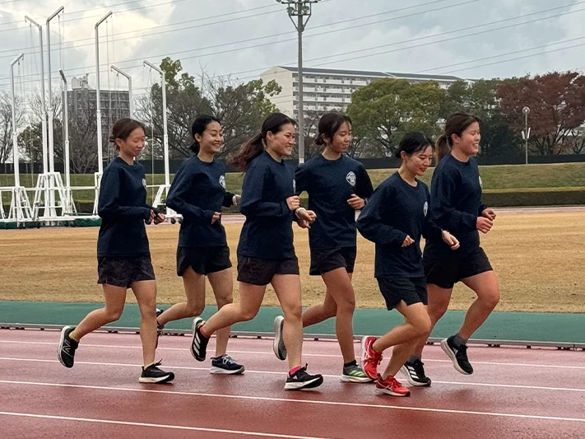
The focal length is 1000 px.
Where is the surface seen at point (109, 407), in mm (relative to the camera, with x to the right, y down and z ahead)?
(-1300, 1329, 7063)

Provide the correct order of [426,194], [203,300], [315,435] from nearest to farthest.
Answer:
1. [315,435]
2. [426,194]
3. [203,300]

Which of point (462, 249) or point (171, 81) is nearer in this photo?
point (462, 249)

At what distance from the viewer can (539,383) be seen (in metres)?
7.62

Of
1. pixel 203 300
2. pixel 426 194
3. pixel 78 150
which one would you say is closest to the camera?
pixel 426 194

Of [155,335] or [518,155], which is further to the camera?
[518,155]

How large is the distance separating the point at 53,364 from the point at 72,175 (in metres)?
58.8

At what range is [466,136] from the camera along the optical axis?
7500 mm

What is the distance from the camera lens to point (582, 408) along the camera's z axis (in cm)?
664

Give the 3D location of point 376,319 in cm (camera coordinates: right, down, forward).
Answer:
(102, 121, 1205)

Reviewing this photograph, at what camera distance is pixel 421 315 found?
7.07 meters

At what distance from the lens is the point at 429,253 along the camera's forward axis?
759 centimetres

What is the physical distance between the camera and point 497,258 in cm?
2048

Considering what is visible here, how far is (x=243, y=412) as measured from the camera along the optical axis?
674cm

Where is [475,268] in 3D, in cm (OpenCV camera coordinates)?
(138, 37, 749)

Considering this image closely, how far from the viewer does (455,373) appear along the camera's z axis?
8.18 meters

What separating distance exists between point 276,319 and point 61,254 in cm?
1819

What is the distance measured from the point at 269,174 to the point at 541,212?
122ft

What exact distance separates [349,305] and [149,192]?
47976 mm

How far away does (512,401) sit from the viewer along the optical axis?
6.90 metres

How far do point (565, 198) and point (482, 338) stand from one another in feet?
146

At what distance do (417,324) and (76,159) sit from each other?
65873mm

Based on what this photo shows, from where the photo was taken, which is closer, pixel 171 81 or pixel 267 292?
pixel 267 292
